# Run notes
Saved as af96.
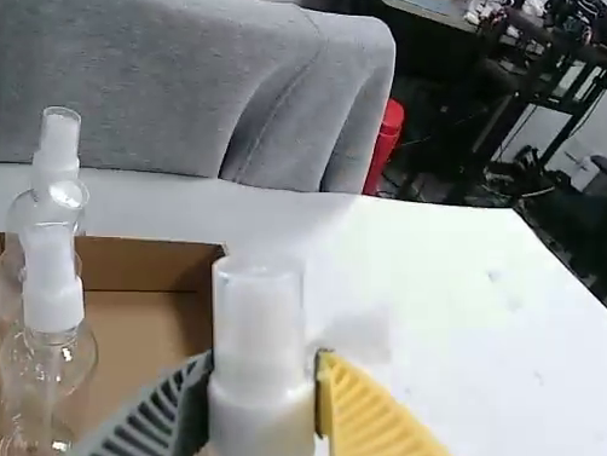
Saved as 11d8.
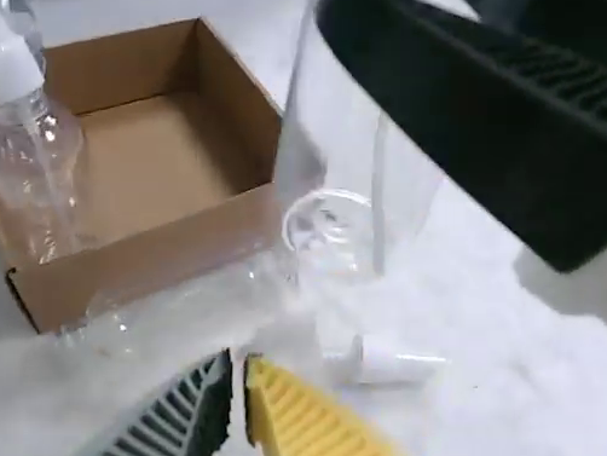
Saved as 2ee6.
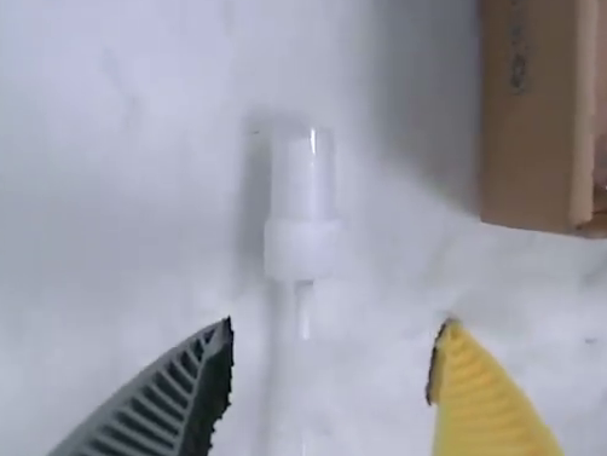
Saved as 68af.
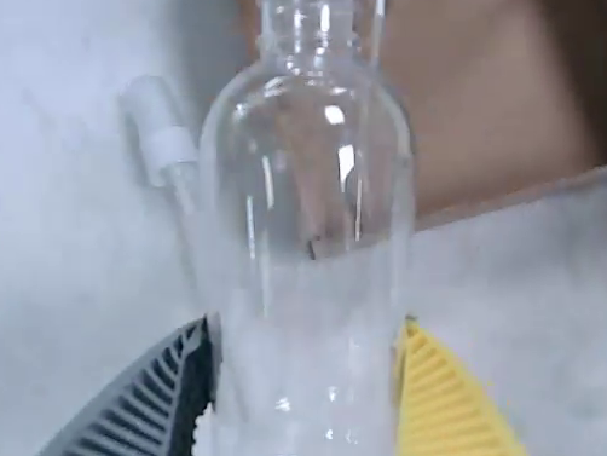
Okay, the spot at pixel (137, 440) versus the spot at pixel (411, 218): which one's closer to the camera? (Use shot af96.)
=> the spot at pixel (137, 440)
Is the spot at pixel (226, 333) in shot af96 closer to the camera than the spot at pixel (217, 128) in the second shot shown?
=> yes
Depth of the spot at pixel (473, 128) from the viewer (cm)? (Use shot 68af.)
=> approximately 22.4 centimeters
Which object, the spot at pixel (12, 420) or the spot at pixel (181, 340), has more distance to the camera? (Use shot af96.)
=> the spot at pixel (181, 340)
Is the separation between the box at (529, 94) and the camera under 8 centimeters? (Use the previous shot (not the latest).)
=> no
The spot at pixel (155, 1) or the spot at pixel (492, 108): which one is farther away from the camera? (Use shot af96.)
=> the spot at pixel (492, 108)
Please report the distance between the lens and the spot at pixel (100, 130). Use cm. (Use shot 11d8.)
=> approximately 33.3 centimeters
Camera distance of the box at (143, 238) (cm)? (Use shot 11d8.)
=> approximately 24.4 centimeters
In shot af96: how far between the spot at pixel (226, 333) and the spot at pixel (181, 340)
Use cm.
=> approximately 25.0 centimeters
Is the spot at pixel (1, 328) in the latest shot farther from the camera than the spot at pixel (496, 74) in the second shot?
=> yes
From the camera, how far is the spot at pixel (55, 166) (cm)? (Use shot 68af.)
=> approximately 22.8 centimeters
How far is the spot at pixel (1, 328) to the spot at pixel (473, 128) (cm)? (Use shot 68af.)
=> approximately 20.9 centimeters
